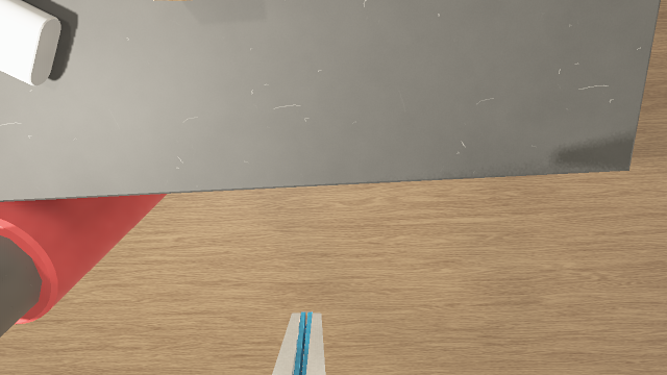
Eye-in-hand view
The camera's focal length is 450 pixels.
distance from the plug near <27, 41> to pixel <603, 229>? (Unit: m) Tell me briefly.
Close to 1.073 meters.
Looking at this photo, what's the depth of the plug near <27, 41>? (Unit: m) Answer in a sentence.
The camera is 0.248 meters from the plug near <27, 41>.
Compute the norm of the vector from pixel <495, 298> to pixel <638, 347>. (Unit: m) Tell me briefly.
About 0.385 meters.
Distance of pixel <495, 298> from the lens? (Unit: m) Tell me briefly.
Maybe 1.062 meters.
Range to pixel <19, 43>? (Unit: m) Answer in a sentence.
I'd estimate 0.249 meters.
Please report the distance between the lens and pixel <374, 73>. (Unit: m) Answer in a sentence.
It's 0.264 meters away.
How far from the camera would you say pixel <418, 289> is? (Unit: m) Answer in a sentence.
Its depth is about 1.062 meters.
